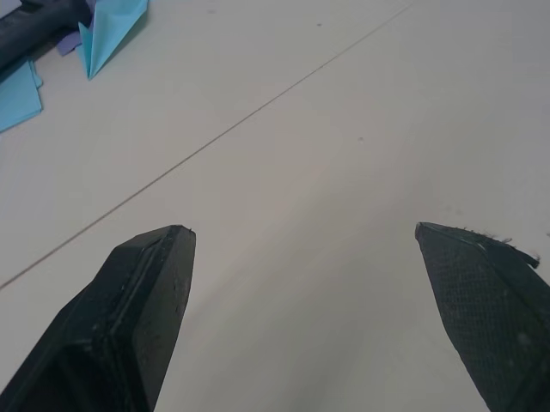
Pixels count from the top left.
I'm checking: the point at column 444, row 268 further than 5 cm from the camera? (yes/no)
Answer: Yes
